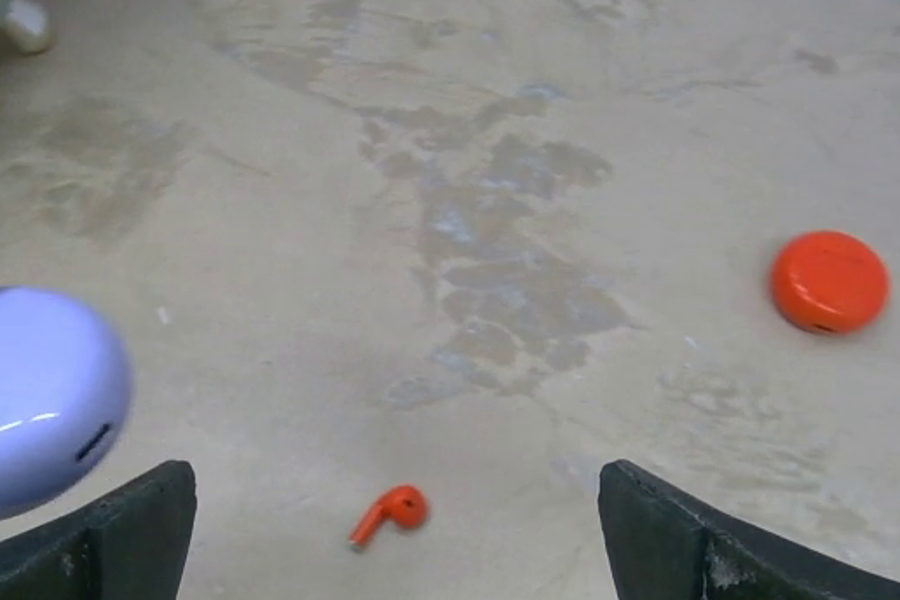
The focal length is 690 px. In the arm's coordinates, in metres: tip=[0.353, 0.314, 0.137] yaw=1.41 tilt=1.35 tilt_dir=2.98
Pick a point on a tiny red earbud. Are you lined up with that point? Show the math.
Tiny red earbud: at (402, 504)
Where the gripper would land, going straight down: (397, 588)
Offset right in the picture ~ 0.001 m
Offset up in the picture ~ 0.029 m
Picture right, in the arm's axes = (cos(yaw), sin(yaw)) = (cos(1.41), sin(1.41)) = (0.160, 0.987)
Picture up, in the arm's axes = (-sin(yaw), cos(yaw)) = (-0.987, 0.160)
Move = offset right * picture right + offset up * picture up = 0.001 * (0.160, 0.987) + 0.029 * (-0.987, 0.160) = (-0.028, 0.006) m
Target = tip + move = (0.353, 0.314) + (-0.028, 0.006) = (0.325, 0.320) m
Distance to move = sqrt((-0.028)**2 + 0.006**2) = 0.029 m
Lined up (within 0.02 m)? 0.029 >= 0.02, so no
